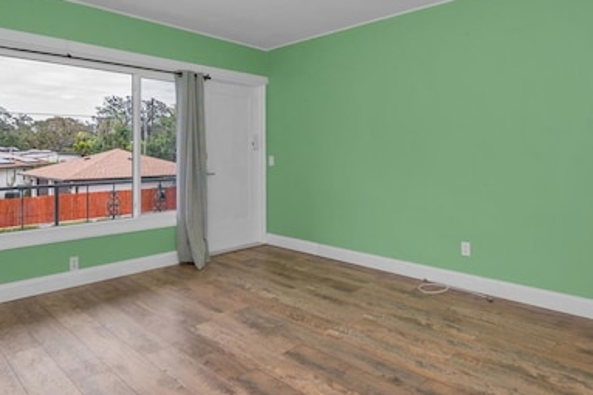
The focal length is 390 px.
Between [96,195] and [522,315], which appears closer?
[522,315]

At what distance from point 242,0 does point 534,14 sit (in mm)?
2433

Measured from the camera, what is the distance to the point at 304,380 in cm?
226

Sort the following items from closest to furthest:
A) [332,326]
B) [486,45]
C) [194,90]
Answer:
[332,326] → [486,45] → [194,90]

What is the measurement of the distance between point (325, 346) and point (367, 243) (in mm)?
1930

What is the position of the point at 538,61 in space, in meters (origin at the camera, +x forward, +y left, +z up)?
(3.27, -1.91, 1.11)

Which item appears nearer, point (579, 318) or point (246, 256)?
point (579, 318)

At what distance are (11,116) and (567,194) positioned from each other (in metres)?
4.64

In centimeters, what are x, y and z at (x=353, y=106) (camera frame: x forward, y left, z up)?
(445, -62, 105)

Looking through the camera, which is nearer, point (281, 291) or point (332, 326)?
point (332, 326)

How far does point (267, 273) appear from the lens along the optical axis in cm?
413

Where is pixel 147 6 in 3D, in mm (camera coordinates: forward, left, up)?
(3488, 1438, 1831)

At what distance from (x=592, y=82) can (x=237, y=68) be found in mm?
3487

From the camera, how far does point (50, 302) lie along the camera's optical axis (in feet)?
10.4

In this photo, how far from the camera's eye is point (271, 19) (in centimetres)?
397

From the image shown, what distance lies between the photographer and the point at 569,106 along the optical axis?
3179 millimetres

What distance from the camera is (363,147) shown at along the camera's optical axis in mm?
4417

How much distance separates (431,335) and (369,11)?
3.00 meters

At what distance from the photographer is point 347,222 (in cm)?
459

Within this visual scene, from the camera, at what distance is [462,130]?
3710 mm

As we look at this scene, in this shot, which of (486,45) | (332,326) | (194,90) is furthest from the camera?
(194,90)

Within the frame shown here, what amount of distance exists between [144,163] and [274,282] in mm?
1909

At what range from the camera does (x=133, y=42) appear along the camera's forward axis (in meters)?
3.72
